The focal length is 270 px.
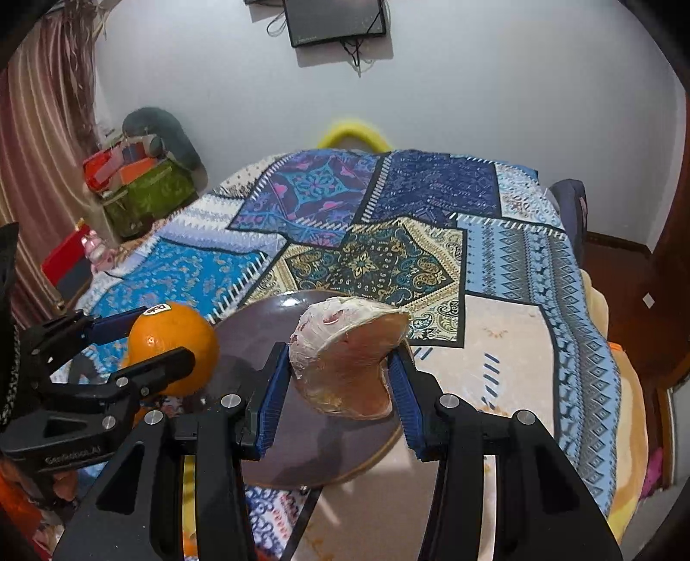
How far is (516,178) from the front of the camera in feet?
1.107

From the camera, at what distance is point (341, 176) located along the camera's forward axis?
1.463 ft

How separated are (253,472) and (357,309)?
0.135 meters

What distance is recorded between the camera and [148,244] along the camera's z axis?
0.405m

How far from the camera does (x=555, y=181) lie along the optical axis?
35.90 inches

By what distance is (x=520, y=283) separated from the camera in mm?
259

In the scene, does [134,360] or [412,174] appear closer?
[134,360]

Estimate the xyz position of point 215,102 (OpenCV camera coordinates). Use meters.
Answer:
(-0.631, -0.955, 1.032)

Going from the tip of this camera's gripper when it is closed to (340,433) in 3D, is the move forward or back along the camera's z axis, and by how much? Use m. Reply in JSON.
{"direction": "forward", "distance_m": 0.039}

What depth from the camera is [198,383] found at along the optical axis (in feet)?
0.490

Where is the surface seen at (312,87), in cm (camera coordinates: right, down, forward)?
(-11.2, -88.2, 94.2)

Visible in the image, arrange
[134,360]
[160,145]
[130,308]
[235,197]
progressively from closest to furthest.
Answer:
[134,360] < [130,308] < [235,197] < [160,145]

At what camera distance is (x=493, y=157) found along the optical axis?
961 mm

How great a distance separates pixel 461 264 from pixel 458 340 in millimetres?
112

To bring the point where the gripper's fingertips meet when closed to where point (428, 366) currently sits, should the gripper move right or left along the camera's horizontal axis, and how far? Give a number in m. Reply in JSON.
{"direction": "right", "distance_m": 0.073}

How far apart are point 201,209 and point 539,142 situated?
4.390 feet

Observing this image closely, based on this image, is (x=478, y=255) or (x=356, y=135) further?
(x=356, y=135)

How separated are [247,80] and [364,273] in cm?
125.0

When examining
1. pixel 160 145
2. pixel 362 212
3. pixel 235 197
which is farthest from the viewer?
pixel 160 145

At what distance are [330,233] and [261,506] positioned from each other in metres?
0.334

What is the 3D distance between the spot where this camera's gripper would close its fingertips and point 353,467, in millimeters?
75

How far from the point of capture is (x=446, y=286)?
0.271m

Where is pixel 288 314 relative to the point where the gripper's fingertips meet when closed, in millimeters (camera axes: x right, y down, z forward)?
(-50, -9, 133)

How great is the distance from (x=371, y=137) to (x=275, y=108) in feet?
1.580

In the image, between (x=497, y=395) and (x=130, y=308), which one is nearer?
(x=497, y=395)

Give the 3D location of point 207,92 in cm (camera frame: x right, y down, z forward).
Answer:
(-67.7, -101.2, 99.1)

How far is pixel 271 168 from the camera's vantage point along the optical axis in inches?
18.01
